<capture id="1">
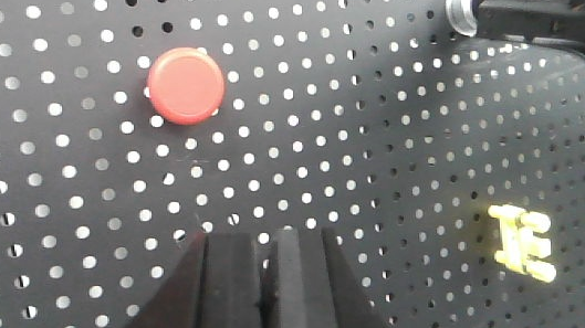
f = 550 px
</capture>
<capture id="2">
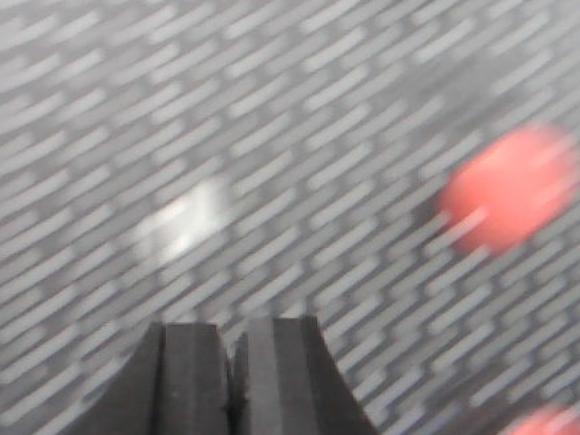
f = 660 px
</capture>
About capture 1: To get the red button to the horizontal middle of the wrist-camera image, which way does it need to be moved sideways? right
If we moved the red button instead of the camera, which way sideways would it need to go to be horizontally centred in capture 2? left
